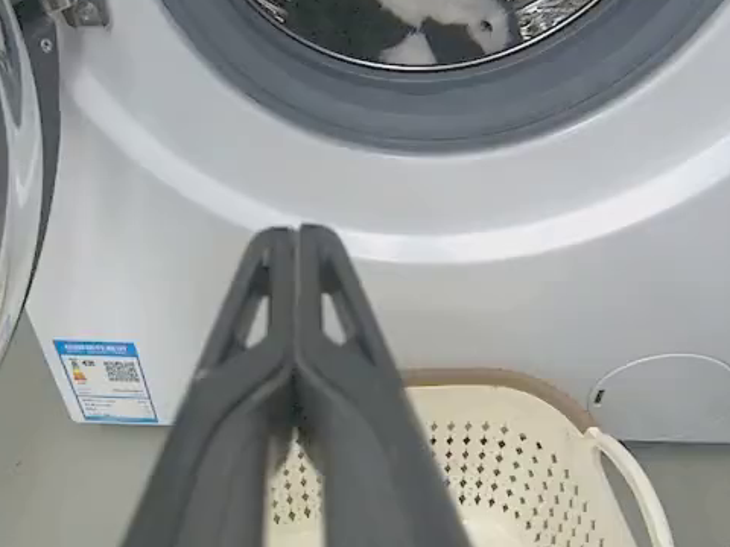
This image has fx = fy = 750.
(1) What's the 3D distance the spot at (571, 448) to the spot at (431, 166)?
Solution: 21.6 cm
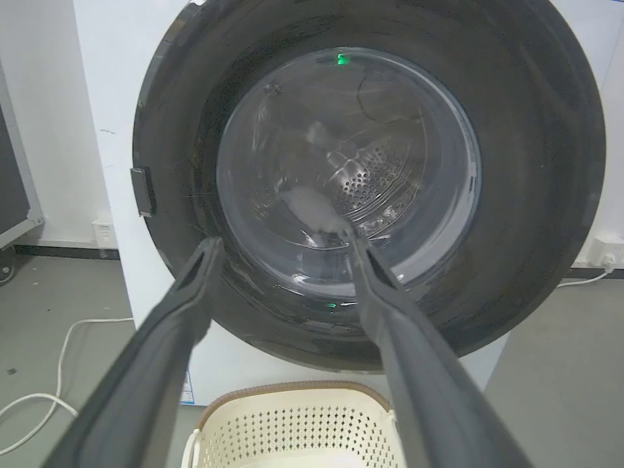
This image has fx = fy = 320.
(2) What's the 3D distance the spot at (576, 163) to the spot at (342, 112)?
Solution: 24.6 cm
